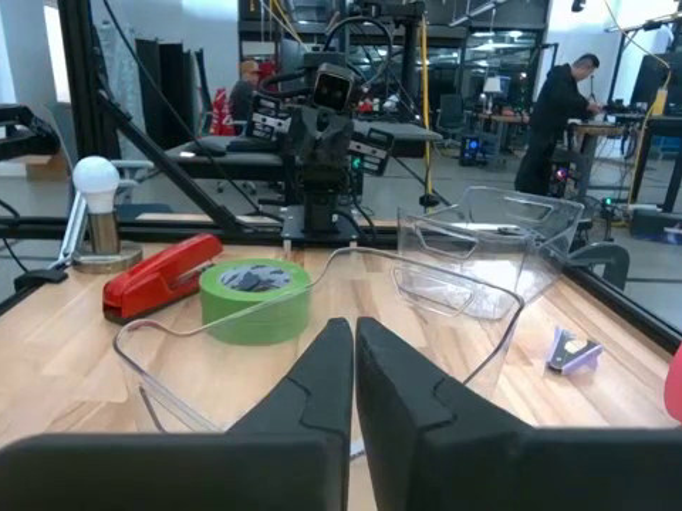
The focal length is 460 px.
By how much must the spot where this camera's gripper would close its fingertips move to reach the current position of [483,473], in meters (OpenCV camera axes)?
(0.011, 0.002, -0.063)

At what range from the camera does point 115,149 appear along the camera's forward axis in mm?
692

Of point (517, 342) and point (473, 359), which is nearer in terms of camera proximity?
point (473, 359)

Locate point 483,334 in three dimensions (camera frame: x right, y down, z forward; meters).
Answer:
(0.156, 0.087, 0.516)

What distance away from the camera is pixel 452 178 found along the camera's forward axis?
5.337m

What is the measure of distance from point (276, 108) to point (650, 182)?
17.147 feet

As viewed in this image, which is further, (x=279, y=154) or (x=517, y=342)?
(x=279, y=154)

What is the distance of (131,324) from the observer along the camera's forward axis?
0.481m

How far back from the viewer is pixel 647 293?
2.890 metres

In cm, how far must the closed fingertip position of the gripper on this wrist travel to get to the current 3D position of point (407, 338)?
40.2

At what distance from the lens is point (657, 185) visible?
4.703m

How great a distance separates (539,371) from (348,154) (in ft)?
1.096

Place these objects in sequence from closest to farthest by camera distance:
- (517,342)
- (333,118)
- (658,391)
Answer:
(658,391)
(517,342)
(333,118)

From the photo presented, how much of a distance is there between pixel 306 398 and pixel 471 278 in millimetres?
540

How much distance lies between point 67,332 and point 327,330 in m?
0.469

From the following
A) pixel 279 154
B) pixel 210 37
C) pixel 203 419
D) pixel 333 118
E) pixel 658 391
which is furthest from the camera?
pixel 210 37

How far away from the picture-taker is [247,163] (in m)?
1.235

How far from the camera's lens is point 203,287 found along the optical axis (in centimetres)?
47.6

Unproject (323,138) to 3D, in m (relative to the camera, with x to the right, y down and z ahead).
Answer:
(-0.022, -0.137, 0.539)

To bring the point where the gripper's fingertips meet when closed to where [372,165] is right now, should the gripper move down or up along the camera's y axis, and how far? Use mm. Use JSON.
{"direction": "up", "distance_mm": 137}

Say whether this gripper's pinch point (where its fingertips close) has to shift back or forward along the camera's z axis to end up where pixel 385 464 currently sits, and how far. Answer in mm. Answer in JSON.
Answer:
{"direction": "back", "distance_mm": 30}

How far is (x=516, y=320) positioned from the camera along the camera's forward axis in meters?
0.536

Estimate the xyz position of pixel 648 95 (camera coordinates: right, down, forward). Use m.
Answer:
(2.702, -1.408, 4.225)

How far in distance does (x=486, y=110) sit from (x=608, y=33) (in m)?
1.342

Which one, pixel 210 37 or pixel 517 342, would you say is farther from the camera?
pixel 210 37

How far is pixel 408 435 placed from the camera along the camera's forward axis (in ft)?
0.222

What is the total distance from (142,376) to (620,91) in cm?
572.1
